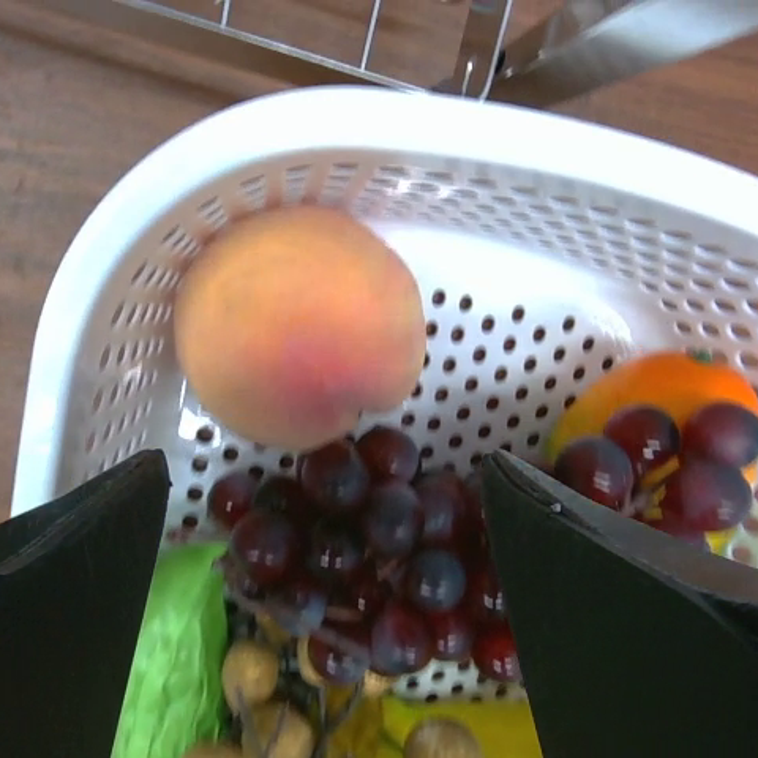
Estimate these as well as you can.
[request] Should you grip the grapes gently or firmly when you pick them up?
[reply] Gently
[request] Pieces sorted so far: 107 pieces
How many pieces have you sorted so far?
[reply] 107 pieces
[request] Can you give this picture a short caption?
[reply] Assorted fruit in a basket
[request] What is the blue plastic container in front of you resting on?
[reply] It's white, on a wooden surface
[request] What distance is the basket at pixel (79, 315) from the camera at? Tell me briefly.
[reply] 134 millimetres or so.
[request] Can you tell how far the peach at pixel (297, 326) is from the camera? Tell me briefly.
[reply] That's 152 millimetres.
